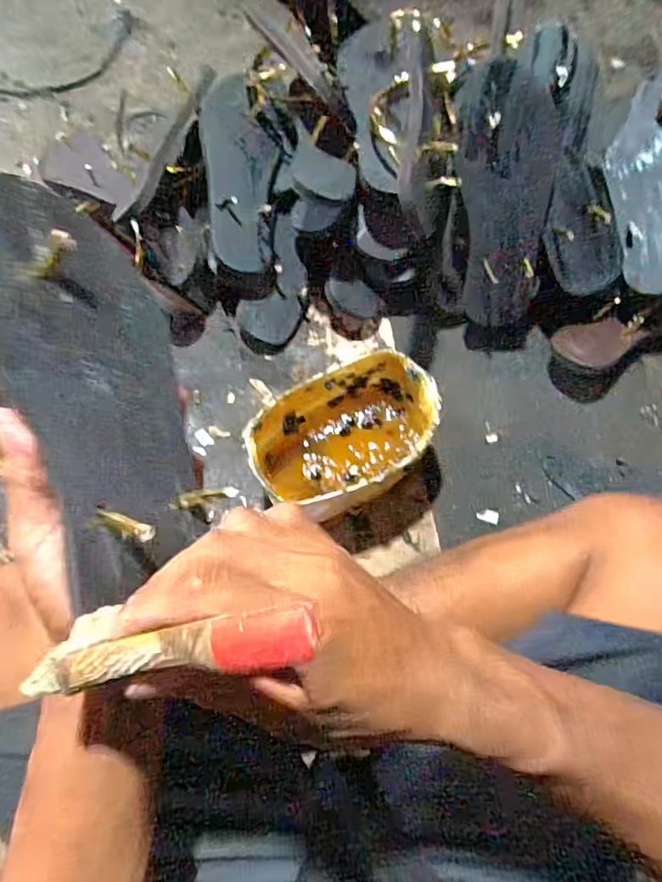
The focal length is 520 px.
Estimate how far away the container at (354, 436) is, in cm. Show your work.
Endpoints: (256, 480), (438, 388)
Real size ≈ 22.7 cm
Apparent size = √((438 - 256)² + (480 - 388)²) = 204 px
Distance = focal length · real size / apparent size = 520 · 22.7 / 204 = 57.9 cm
